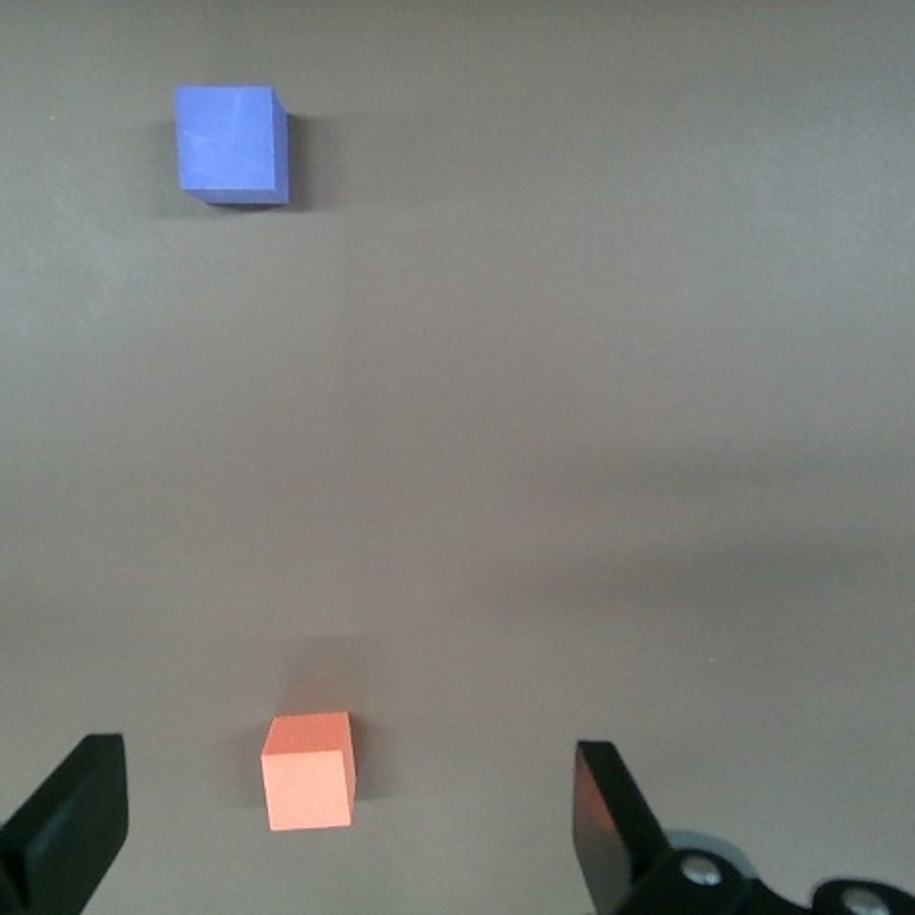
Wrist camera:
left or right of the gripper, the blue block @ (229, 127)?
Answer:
Left.
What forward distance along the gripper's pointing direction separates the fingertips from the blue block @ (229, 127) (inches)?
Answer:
13.1 inches.
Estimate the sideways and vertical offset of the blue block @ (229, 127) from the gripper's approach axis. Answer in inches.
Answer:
Left by 3.7 inches / up by 9.3 inches.
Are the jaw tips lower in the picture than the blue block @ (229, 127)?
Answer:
Yes.
